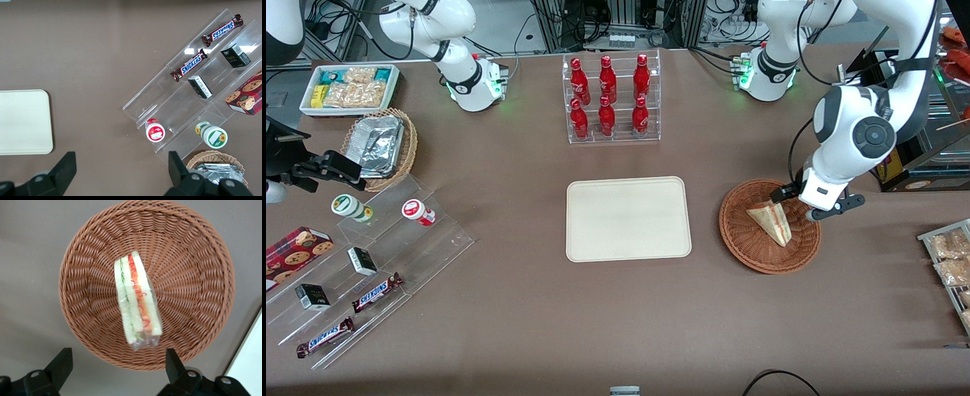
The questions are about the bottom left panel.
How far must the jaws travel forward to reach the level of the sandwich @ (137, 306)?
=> Approximately 6.1 centimeters.
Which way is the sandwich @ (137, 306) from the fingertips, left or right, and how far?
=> Estimate: 2.0 centimeters to the right.
